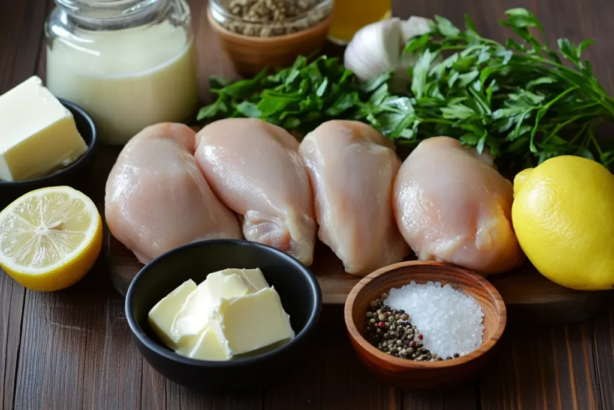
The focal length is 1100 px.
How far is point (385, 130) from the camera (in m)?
0.783
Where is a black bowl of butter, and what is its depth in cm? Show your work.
Location: (223, 314)
Endpoints: (127, 316), (318, 313)
Apparent size = √((318 − 127)² + (316 − 313)²) = 191 px
True size ≈ 11.2 cm
Distance from the camera = focal length × true size / apparent size = 1100 × 11.2 / 191 = 64.5 cm
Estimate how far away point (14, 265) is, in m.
0.693
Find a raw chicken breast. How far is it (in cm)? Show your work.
Location: (355, 194)
Endpoints: (336, 120), (373, 269)
Apparent size = √((373 − 336)² + (269 − 120)²) = 154 px
True size ≈ 10.1 cm
Distance from the camera = focal length × true size / apparent size = 1100 × 10.1 / 154 = 72.1 cm
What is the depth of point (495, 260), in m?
0.698
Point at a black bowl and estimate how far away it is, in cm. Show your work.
Location: (198, 268)
Endpoints: (126, 311), (319, 313)
Apparent size = √((319 − 126)² + (313 − 311)²) = 193 px
True size ≈ 11.7 cm
Distance from the camera = focal length × true size / apparent size = 1100 × 11.7 / 193 = 66.7 cm
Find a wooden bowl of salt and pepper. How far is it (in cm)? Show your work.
Location: (428, 317)
Endpoints: (346, 319), (504, 327)
Apparent size = √((504 − 346)² + (327 − 319)²) = 158 px
True size ≈ 9.6 cm
Distance from the camera = focal length × true size / apparent size = 1100 × 9.6 / 158 = 66.8 cm
